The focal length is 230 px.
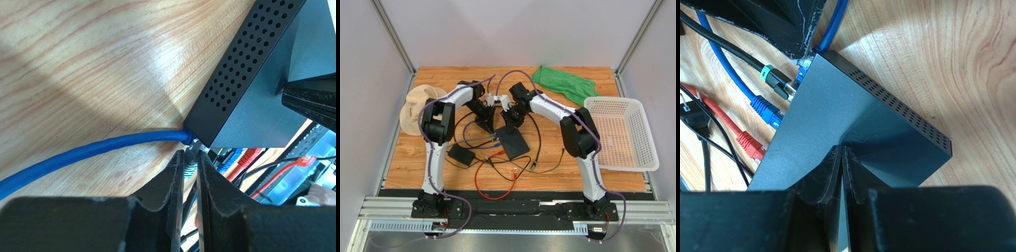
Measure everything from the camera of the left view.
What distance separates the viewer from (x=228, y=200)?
0.07m

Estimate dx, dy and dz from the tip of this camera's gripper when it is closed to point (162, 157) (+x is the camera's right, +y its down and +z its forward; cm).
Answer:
(-1.8, 0.1, 0.7)

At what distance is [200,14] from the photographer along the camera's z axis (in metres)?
0.10

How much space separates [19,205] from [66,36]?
61 mm

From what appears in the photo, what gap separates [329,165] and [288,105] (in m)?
1.02

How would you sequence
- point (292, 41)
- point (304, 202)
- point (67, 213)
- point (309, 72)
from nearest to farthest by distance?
point (67, 213), point (292, 41), point (309, 72), point (304, 202)

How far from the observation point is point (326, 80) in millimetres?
122

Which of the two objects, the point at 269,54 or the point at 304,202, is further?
the point at 304,202

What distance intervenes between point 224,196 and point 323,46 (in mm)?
131

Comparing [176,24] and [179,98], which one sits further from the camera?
[179,98]

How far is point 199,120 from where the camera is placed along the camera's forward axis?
13.6 centimetres

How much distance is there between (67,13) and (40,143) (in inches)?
2.05

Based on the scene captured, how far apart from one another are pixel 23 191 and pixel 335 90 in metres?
0.16

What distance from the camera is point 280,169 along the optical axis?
0.39 meters

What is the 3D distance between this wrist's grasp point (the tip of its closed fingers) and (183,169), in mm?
22

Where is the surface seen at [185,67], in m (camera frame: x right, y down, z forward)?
(0.009, -0.030, 0.117)

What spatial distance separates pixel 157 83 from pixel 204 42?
1.27 inches

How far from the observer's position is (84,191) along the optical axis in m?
0.13

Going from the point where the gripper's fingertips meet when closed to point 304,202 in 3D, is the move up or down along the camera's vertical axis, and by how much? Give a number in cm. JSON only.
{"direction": "down", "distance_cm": 27.1}

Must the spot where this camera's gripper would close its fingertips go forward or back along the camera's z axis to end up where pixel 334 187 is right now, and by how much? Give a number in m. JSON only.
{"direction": "forward", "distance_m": 0.796}

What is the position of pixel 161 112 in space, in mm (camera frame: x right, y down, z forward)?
(-3, -8, 127)

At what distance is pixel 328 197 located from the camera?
0.76 meters

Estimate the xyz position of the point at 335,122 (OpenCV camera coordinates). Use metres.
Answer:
(0.088, -0.002, 0.109)

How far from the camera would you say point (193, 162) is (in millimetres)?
144

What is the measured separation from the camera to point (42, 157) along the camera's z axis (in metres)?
0.10

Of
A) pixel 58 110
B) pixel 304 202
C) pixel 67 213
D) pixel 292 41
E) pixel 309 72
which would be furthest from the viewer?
pixel 304 202
